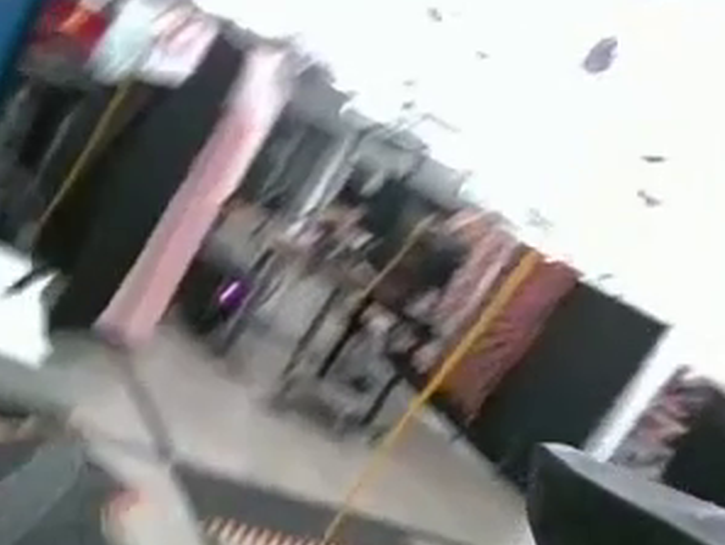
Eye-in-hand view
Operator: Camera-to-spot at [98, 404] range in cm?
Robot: From where the picture was taken, the spot at [98, 404] is about 343 centimetres away.
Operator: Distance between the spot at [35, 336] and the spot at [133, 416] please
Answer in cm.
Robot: Between the spot at [35, 336] and the spot at [133, 416], the distance is 247 centimetres.
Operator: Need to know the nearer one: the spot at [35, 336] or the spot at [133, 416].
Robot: Comparing how far the spot at [35, 336] and the spot at [133, 416] are from the camera, the nearer is the spot at [35, 336].
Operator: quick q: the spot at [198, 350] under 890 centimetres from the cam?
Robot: Yes.
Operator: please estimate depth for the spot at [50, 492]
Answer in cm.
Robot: The distance between the camera and the spot at [50, 492] comes out to 8 centimetres.
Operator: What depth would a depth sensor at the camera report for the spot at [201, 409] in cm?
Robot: Seen from the camera, the spot at [201, 409] lies at a depth of 412 centimetres.
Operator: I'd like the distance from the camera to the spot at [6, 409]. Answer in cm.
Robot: From the viewpoint of this photo, the spot at [6, 409] is 97 centimetres away.
